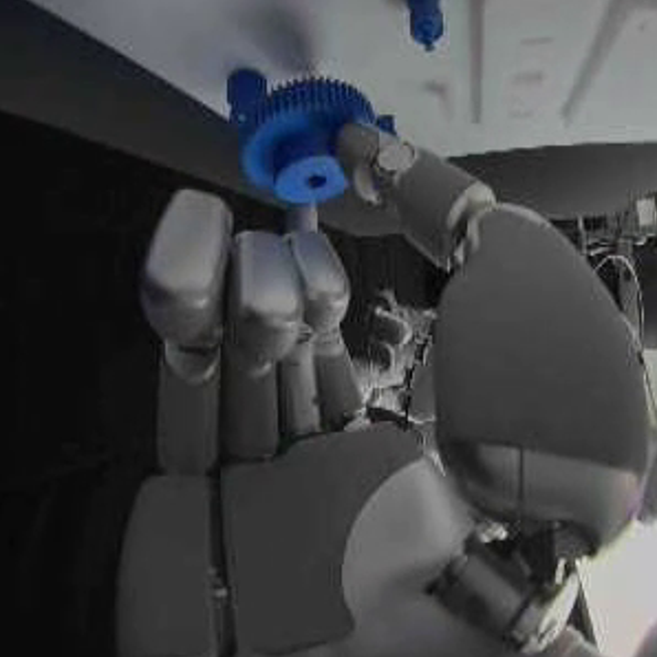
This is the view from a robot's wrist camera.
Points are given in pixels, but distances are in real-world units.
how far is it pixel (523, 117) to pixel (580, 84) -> 0.048 metres
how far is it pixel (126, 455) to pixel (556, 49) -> 0.739 metres
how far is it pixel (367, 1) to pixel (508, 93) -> 0.099 metres
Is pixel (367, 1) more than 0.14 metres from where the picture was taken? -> no
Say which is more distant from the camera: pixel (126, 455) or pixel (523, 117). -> pixel (126, 455)
